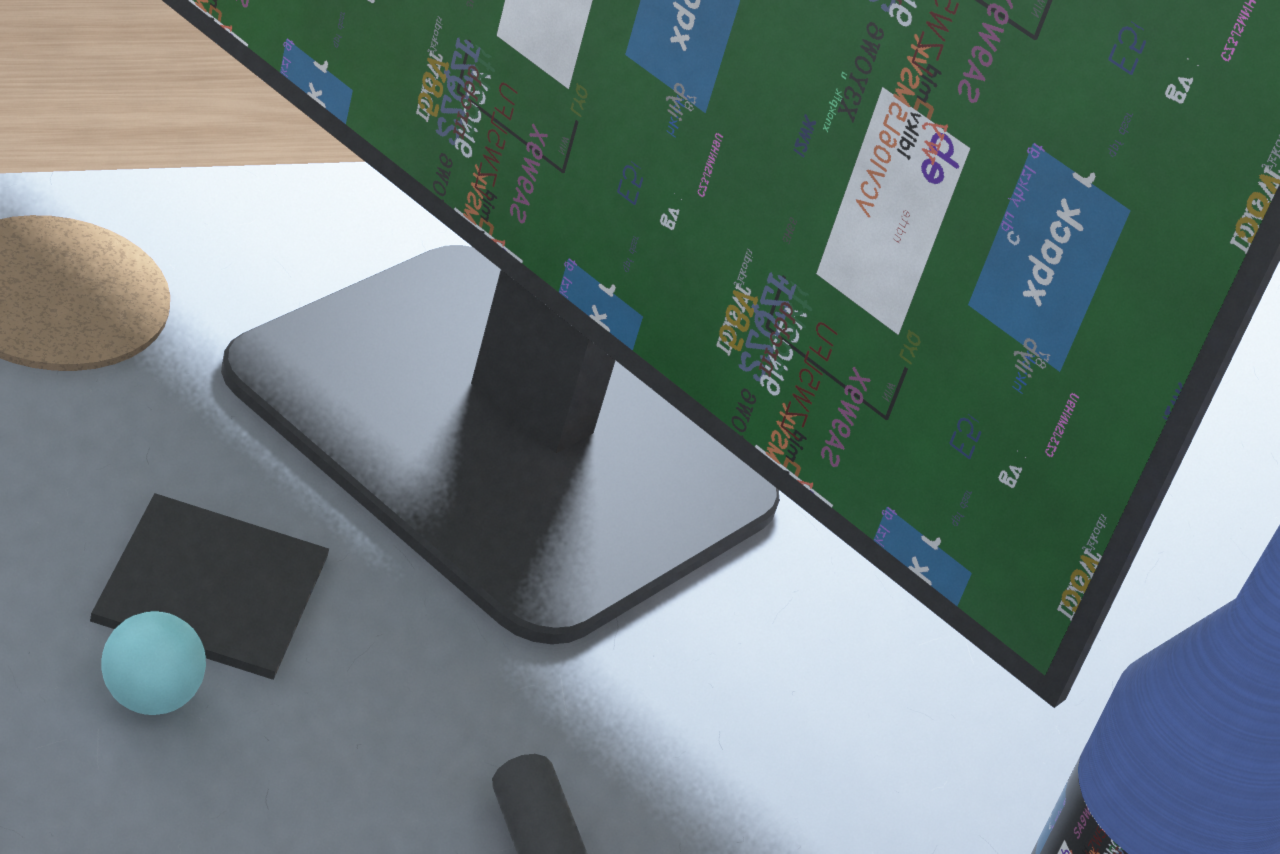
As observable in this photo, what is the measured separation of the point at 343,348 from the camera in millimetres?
1266

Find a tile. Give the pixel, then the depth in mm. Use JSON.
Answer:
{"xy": [215, 582], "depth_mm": 1144}

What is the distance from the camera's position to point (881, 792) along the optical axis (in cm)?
115.2

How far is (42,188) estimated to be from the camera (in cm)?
131.7

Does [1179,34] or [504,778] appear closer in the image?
[1179,34]

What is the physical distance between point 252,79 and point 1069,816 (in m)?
1.694

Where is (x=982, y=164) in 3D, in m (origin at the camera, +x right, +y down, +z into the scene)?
(0.124, -0.095, 1.013)

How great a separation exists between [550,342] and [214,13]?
0.739 feet

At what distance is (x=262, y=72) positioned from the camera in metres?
1.273

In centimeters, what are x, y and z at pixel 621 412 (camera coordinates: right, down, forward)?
(-0.8, -0.7, 127.9)

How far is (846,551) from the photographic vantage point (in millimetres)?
1259

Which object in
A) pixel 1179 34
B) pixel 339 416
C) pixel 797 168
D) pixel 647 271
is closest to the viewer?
pixel 1179 34

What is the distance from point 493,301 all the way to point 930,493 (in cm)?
24.6

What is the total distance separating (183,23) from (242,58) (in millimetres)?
1324

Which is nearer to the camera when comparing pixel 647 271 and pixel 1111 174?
pixel 1111 174

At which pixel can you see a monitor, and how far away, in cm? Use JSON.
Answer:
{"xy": [783, 278], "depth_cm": 110.0}

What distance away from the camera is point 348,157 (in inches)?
97.34

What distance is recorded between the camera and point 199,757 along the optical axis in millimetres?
1079

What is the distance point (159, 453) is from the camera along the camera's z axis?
120.1 centimetres
